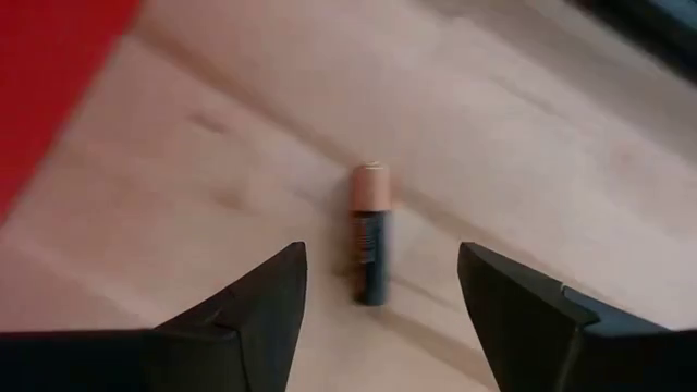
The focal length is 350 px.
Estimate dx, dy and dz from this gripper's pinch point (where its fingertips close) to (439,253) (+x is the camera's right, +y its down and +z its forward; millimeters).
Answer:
(19, 1, 17)

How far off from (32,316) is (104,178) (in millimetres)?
55

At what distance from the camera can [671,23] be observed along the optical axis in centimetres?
11.8

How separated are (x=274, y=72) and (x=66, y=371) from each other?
0.10 metres

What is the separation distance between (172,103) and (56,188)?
5.0 centimetres

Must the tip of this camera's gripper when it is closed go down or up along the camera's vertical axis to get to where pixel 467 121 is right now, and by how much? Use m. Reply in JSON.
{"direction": "up", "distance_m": 0.045}

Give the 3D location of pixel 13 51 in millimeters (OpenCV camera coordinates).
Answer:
(-108, -46, 111)

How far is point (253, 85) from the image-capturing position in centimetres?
12.0

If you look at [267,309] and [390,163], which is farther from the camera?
[390,163]

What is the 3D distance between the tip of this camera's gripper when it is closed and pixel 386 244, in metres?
0.01

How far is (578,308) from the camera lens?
6.6 centimetres

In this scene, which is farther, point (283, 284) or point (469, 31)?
point (469, 31)

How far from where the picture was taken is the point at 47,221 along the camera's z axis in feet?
0.40

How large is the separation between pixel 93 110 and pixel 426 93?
114 millimetres

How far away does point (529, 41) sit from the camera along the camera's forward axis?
4.78 inches

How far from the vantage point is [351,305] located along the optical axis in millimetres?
126

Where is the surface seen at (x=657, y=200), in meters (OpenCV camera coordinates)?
(0.107, 0.001, 0.126)

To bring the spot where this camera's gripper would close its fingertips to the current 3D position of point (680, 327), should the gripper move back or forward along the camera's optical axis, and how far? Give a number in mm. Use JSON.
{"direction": "forward", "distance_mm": 20}

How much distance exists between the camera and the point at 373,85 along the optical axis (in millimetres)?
121

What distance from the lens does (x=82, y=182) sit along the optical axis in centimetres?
12.0

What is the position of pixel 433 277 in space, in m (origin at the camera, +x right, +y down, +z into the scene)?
(0.027, 0.028, 0.126)

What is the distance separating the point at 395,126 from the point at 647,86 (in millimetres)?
89

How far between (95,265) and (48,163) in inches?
1.49

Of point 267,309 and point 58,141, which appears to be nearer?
point 267,309

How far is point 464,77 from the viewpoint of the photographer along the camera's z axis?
0.399ft
